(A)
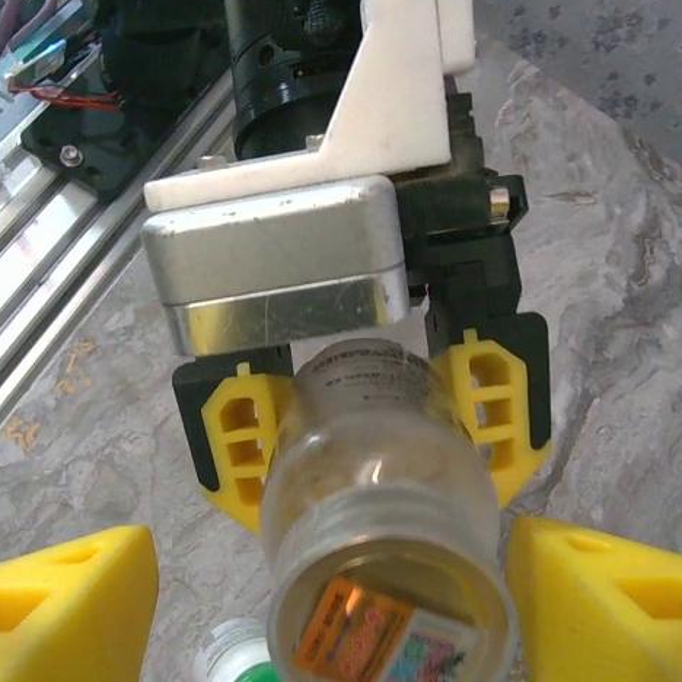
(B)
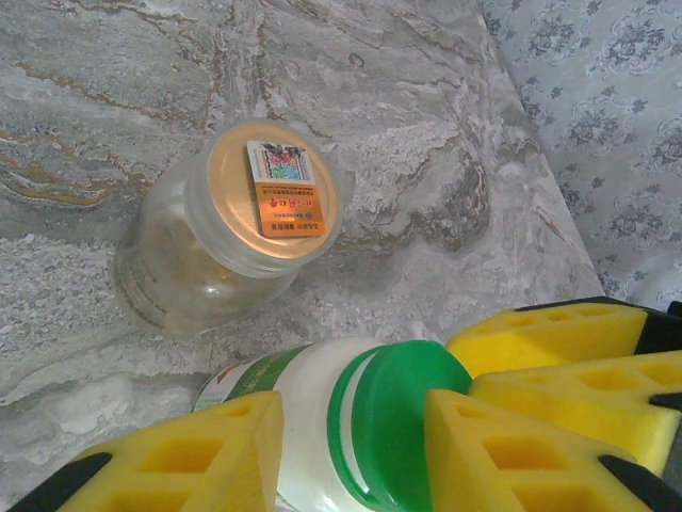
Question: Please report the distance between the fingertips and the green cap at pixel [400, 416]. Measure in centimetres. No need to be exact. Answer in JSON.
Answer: {"answer_cm": 1}

